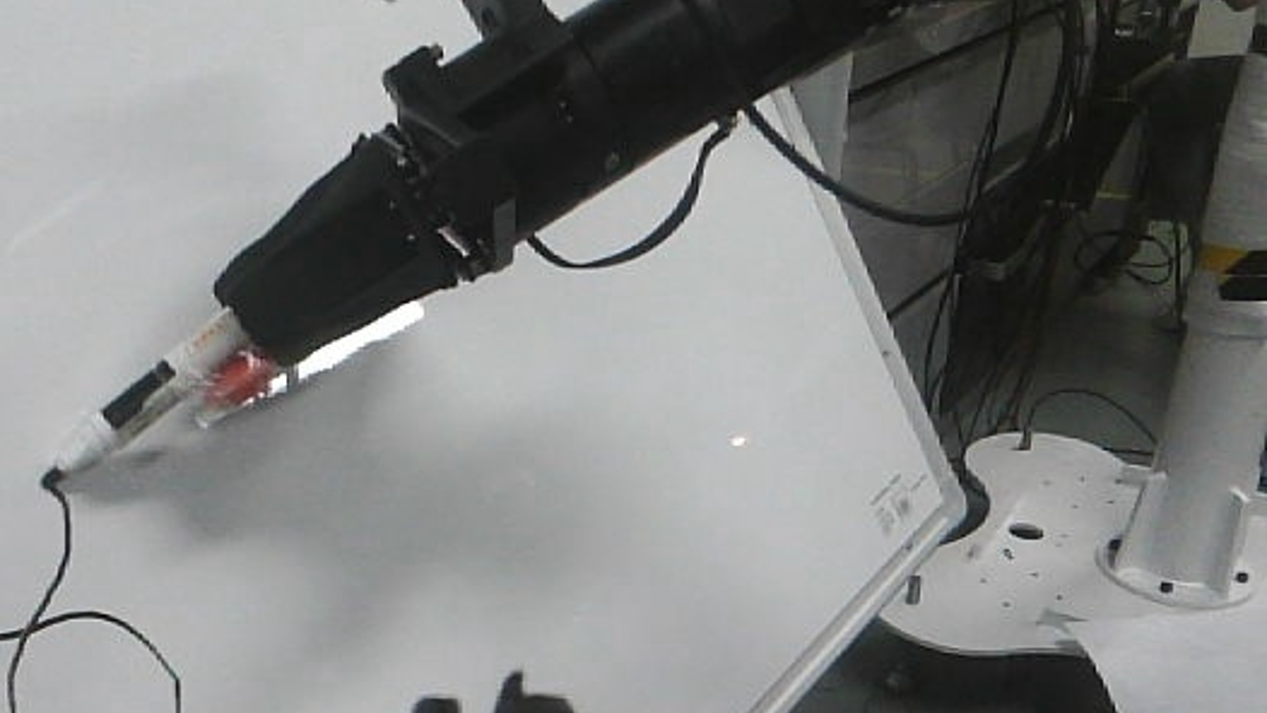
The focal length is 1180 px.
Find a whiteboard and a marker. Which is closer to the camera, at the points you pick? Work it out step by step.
Whiteboard: at (644, 482), depth ≈ 59.0 cm
Marker: at (184, 372), depth ≈ 39.2 cm
Depths: 39.2 < 59.0
Closer: marker
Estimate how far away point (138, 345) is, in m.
0.435
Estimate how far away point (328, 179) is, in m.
0.386
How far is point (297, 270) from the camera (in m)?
0.385
